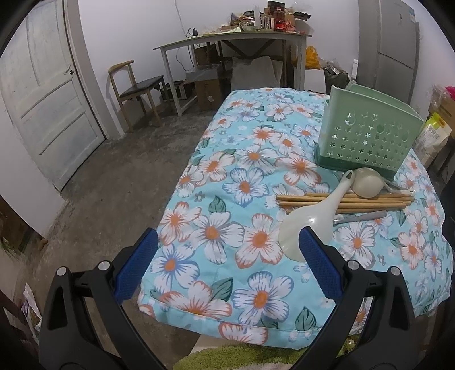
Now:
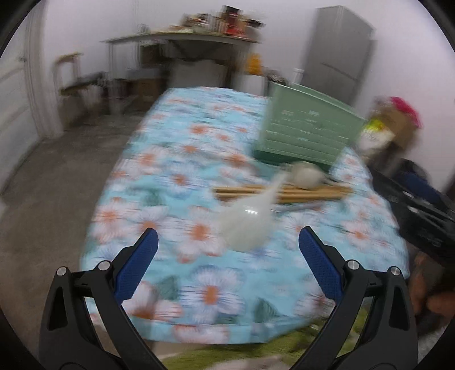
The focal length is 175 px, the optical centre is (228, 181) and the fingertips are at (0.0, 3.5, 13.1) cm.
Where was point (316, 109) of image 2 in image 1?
[375, 111]
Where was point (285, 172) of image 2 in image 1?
[347, 180]
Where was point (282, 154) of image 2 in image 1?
[345, 160]
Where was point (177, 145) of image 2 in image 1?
[241, 151]
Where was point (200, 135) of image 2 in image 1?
[263, 140]
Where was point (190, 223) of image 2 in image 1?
[252, 230]
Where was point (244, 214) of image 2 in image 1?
[302, 224]
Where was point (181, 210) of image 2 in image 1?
[245, 217]
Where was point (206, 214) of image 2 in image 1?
[267, 222]
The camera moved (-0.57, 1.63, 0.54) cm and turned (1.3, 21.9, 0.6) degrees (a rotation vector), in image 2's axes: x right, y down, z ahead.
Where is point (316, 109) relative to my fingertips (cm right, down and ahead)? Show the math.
In image 1: (375, 111)
Lens distortion: too large to triangulate
Estimated depth ≈ 23.5 cm
Right of the camera ≈ 13.9 cm
Down from the camera ≈ -11.4 cm
From the fingertips = (right, down, depth) - fingertips = (13.9, -11.4, 23.5) - (0.0, 3.5, 13.1) = (13.9, -14.9, 10.4) cm
Between the fingers? no
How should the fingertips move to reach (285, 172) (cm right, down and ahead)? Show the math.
In image 1: (347, 180)
Lens distortion: too large to triangulate
Estimated depth ≈ 27.5 cm
Right of the camera ≈ 9.4 cm
Down from the camera ≈ -1.4 cm
From the fingertips = (right, down, depth) - fingertips = (9.4, -1.4, 27.5) - (0.0, 3.5, 13.1) = (9.4, -4.9, 14.4) cm
Between the fingers? no
